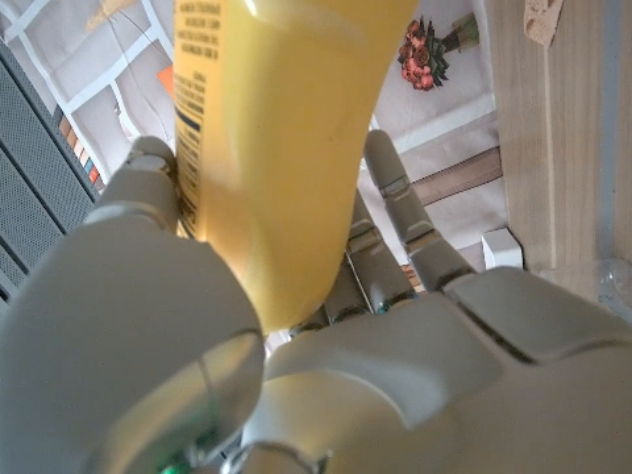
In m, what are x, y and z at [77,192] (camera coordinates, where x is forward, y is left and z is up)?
(1.275, 1.060, 0.179)

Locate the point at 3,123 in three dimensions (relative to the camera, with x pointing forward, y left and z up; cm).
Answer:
(109.8, 119.5, 39.9)

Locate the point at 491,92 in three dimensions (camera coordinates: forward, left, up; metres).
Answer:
(0.471, -0.274, 0.207)

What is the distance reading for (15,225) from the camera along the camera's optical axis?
41.60 inches

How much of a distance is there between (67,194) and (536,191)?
5.283 ft

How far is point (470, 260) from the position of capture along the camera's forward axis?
589mm

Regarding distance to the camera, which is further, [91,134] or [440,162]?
[91,134]

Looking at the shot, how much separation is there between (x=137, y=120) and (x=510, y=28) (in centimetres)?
64.2

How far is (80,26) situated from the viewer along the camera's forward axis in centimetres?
55.1

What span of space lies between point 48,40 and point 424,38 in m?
0.713

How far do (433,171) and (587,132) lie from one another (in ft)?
0.870

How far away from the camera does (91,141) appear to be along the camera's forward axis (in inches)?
25.24

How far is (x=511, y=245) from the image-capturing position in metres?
0.510

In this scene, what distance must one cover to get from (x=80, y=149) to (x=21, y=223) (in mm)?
729

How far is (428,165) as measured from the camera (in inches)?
20.78

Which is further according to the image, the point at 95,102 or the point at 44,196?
the point at 44,196

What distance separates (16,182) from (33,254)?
0.861ft

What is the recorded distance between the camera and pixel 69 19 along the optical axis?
55.2cm

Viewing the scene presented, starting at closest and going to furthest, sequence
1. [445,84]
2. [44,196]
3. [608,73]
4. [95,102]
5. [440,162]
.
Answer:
1. [608,73]
2. [445,84]
3. [440,162]
4. [95,102]
5. [44,196]

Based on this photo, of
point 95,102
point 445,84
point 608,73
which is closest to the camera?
point 608,73

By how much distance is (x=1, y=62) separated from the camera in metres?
1.139

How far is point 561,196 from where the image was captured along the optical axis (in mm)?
337

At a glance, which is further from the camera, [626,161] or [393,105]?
[393,105]
